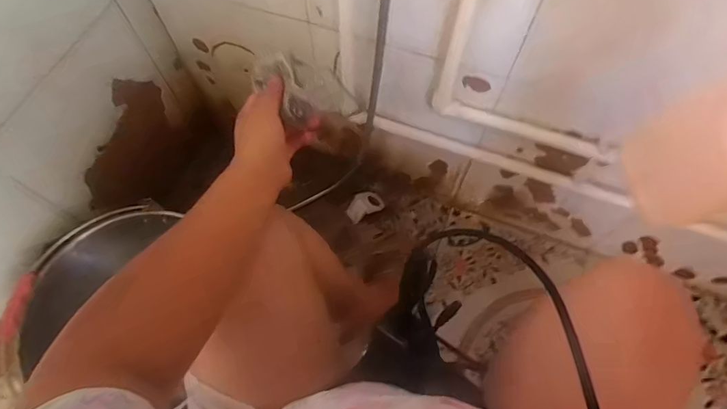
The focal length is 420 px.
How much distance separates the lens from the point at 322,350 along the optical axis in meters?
0.61

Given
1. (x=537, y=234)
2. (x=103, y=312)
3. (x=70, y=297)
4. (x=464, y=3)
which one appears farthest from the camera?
(x=537, y=234)

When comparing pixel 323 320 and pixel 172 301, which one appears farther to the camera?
pixel 323 320

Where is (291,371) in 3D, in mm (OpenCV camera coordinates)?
(-98, 226, 566)

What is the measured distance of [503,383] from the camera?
1.478ft

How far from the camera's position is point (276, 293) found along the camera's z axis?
556 mm

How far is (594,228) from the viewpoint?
0.82 meters

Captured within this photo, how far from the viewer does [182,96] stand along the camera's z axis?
867mm

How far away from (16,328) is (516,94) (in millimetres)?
761

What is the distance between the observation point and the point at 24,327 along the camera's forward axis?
1.803 feet

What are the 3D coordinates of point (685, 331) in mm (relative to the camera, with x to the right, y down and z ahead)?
(308, 121, 401)

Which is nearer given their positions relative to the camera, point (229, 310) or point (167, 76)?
point (229, 310)

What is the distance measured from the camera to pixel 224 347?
0.46m

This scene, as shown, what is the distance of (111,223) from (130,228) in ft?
0.09

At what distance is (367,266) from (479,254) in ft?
0.78

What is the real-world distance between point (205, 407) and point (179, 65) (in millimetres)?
662

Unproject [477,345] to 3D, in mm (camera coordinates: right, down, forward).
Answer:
(219, 273, 809)

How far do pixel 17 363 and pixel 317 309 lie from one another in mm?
396

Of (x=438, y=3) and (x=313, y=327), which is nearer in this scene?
(x=438, y=3)

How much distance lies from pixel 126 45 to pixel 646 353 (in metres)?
0.85

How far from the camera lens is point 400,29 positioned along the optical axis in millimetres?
542

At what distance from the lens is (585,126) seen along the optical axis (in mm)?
599

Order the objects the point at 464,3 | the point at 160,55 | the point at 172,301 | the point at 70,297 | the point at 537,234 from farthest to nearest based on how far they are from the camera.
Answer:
the point at 537,234
the point at 160,55
the point at 70,297
the point at 464,3
the point at 172,301
